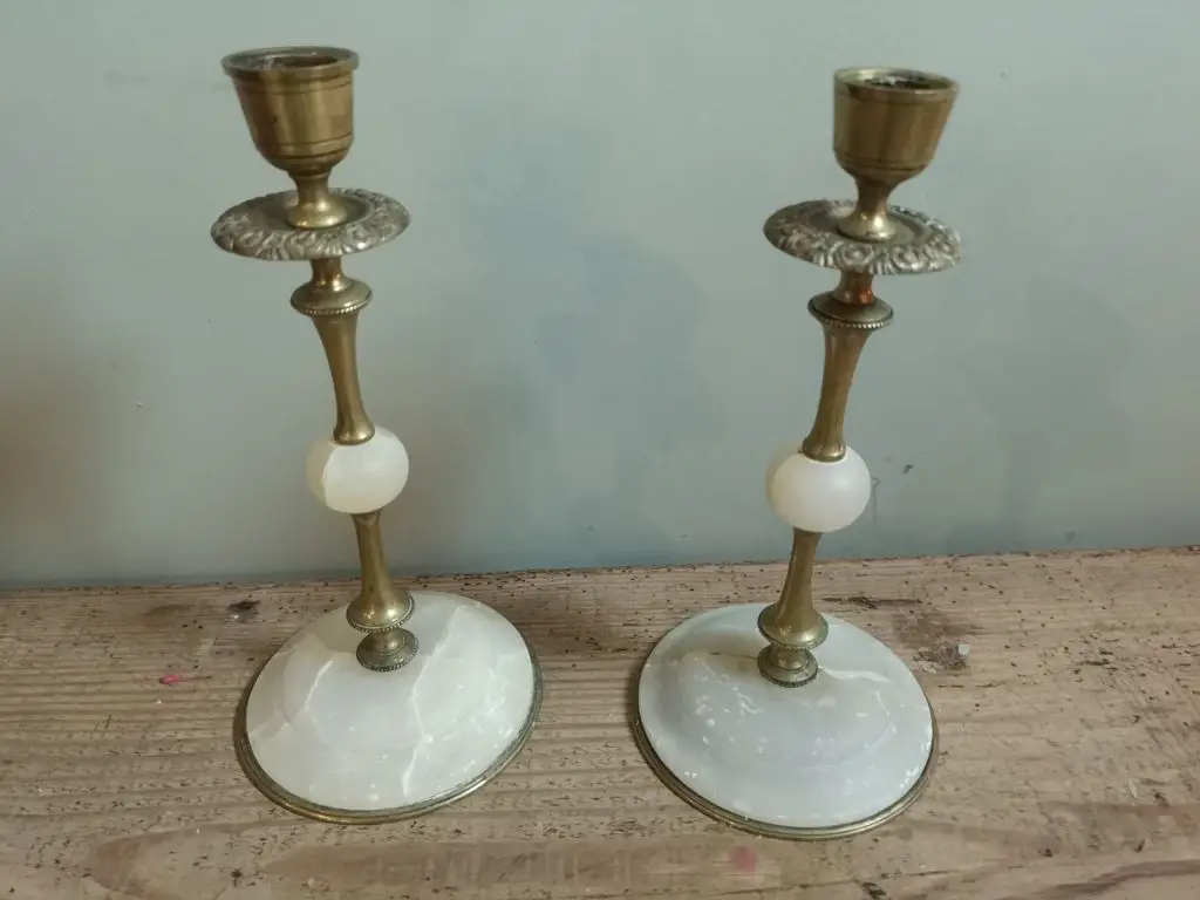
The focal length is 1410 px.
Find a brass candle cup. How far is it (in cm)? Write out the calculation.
Pixel: (299, 118)
Endpoints: (283, 47), (326, 227)
Span in pixels = √((326 - 283)² + (227 - 47)²) = 185 px
Physical span ≈ 5.1 cm
Depth = focal length × physical span / span in pixels = 1410 × 5.1 / 185 = 38.9 cm
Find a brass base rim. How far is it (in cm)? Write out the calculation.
Pixel: (389, 812)
Endpoints: (250, 782), (529, 741)
Span in pixels = √((529 - 250)² + (782 - 741)²) = 282 px
Physical span ≈ 9.4 cm
Depth = focal length × physical span / span in pixels = 1410 × 9.4 / 282 = 47.0 cm
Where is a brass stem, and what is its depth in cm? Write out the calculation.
Pixel: (819, 445)
Endpoints: (781, 683), (856, 272)
Span in pixels = √((856 - 781)² + (683 - 272)²) = 418 px
Physical span ≈ 13.4 cm
Depth = focal length × physical span / span in pixels = 1410 × 13.4 / 418 = 45.2 cm
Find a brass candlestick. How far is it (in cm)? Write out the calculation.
Pixel: (387, 647)
Endpoints: (291, 47), (404, 815)
Span in pixels = √((404 - 291)² + (815 - 47)²) = 776 px
Physical span ≈ 26.0 cm
Depth = focal length × physical span / span in pixels = 1410 × 26.0 / 776 = 47.2 cm
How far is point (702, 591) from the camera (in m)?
0.563
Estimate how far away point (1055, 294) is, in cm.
55.2
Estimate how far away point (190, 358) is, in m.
0.542
